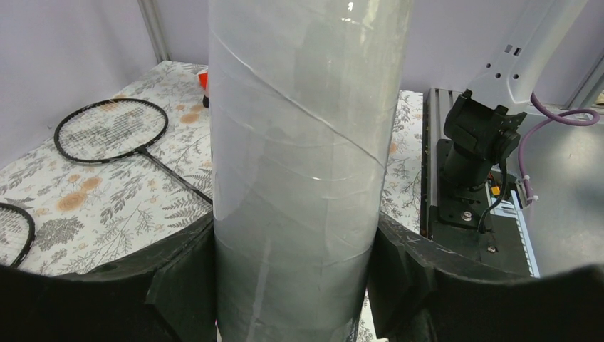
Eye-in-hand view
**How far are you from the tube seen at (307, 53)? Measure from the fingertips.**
91mm

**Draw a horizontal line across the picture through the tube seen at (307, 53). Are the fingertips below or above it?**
below

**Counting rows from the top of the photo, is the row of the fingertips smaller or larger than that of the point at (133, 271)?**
smaller

